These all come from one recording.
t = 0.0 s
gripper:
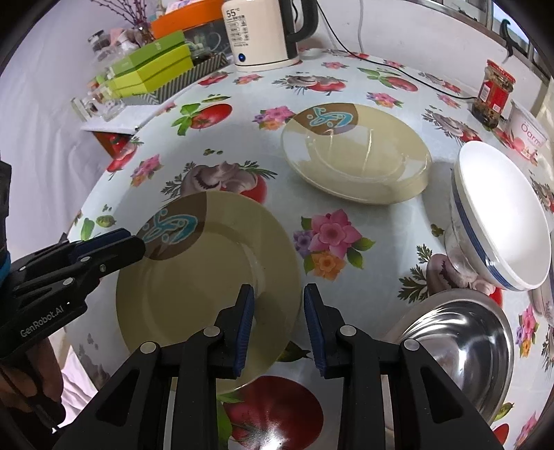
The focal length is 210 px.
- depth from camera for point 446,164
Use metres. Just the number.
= 0.174
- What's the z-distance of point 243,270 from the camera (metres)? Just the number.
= 0.137
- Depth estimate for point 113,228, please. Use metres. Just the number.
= 0.200
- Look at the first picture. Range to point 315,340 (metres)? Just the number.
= 0.081
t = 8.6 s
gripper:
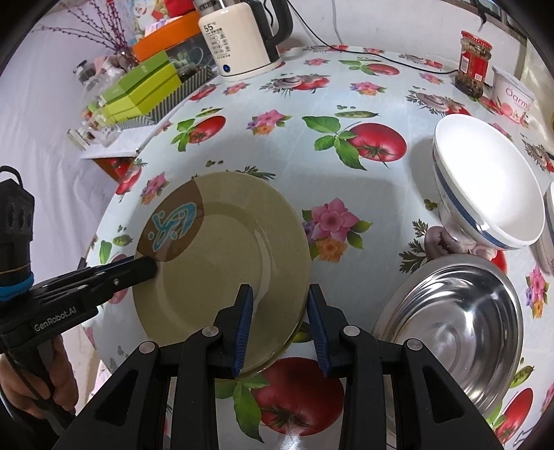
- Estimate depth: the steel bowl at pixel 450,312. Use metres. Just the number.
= 0.112
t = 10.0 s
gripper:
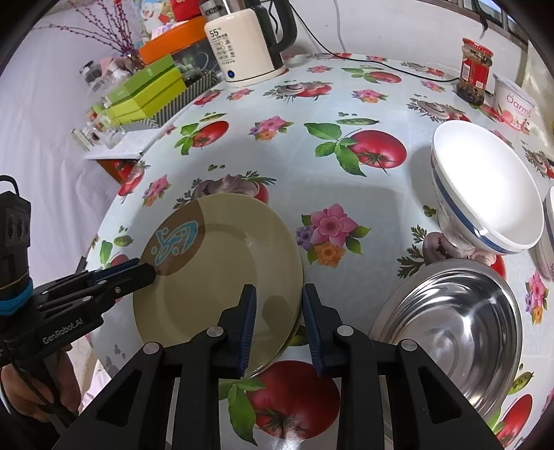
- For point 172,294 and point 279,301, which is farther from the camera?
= point 172,294
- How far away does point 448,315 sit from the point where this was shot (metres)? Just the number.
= 0.111
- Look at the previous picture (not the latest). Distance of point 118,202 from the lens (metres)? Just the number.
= 0.283
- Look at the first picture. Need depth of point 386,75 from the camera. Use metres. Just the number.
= 0.291
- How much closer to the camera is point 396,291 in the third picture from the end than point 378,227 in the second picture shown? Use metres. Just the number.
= 0.029
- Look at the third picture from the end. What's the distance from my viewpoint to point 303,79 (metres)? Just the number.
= 0.289
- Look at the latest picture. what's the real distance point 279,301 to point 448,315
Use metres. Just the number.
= 0.128
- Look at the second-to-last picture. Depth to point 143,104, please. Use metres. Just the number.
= 0.358
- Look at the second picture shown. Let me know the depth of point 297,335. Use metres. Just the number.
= 0.142
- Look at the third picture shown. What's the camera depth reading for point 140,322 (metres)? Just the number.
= 0.137
